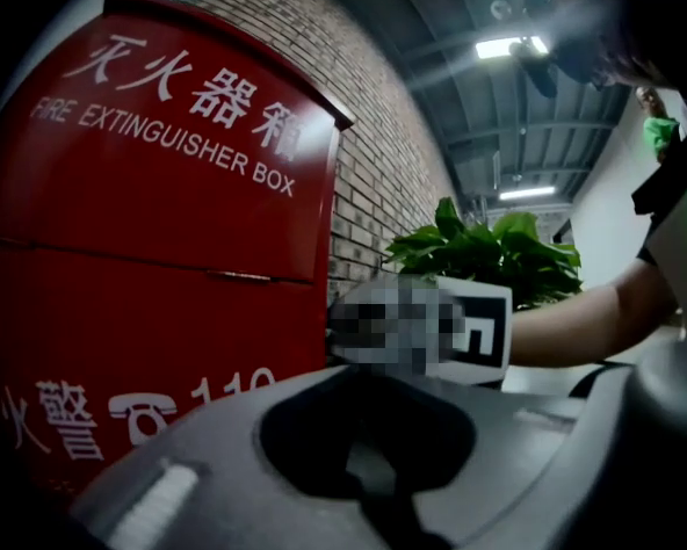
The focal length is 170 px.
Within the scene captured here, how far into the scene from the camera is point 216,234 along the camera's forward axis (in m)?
0.108

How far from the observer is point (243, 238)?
0.403ft

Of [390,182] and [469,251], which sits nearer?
[469,251]

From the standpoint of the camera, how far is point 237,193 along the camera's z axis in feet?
0.382

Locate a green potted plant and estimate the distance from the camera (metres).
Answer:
(485,246), 0.342 metres

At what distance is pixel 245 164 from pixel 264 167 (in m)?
0.017

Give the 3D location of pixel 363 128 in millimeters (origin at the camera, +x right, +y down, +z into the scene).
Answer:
(76, -601, 593)

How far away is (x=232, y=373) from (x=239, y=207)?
12.7cm

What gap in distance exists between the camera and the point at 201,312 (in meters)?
0.100

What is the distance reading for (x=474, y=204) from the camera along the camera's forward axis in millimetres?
2731

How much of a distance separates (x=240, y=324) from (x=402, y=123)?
55.44 inches

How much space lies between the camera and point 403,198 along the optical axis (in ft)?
2.868

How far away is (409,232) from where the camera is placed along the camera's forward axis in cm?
93.0

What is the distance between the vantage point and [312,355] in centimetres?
17.4

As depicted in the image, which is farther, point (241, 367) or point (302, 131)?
point (302, 131)

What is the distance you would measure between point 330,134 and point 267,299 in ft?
0.686

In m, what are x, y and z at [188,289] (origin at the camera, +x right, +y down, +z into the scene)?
(-0.101, 0.009, 0.094)

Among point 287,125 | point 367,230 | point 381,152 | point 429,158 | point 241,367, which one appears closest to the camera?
point 241,367
